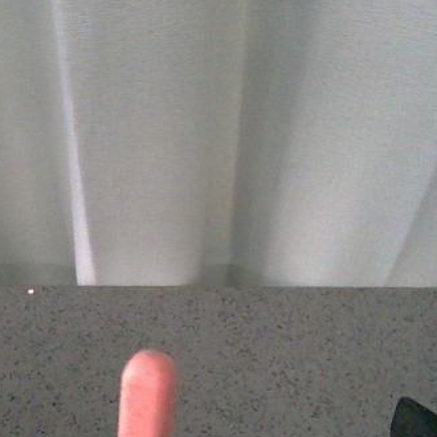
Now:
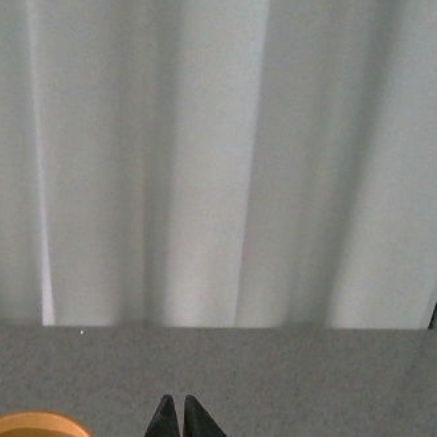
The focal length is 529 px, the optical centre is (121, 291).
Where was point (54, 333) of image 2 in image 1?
[96, 305]
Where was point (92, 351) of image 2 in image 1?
[158, 340]
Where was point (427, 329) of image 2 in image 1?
out of view
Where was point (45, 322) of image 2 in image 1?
[82, 281]
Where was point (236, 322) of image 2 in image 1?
[391, 280]
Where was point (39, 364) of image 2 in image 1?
[73, 366]
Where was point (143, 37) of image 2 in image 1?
out of view
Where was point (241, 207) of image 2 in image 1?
out of view
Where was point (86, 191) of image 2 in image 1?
[149, 64]
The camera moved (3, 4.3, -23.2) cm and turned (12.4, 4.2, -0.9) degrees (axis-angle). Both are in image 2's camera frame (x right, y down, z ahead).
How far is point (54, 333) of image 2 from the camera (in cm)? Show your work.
Same point in image 1: (96, 305)
Lens distortion: small
Without the rotation = (96, 305) rotated by (-12.4, -4.2, 0.9) degrees = (54, 422)
Parallax in y = 422 - 333 = 89 px
Pixels from centre = 422 - 291 = 131 px
Depth = (focal length · move down - pixels from centre · move ahead) / parallax = (529 · 4.3 - 131 · (-23.2)) / 89 = (2274.7 - (-3039.2)) / 89 = 5313.9 / 89 = 59.7 cm
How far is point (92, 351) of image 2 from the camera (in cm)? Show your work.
Same point in image 1: (158, 340)
Lens distortion: small
Without the rotation = (158, 340) rotated by (-12.4, -4.2, 0.9) degrees = (118, 460)
Parallax in y = 460 - 351 = 109 px
Pixels from centre = 460 - 291 = 169 px
Depth = (focal length · move down - pixels from centre · move ahead) / parallax = (529 · 4.3 - 169 · (-23.2)) / 109 = (2274.7 - (-3920.8)) / 109 = 6195.5 / 109 = 56.8 cm
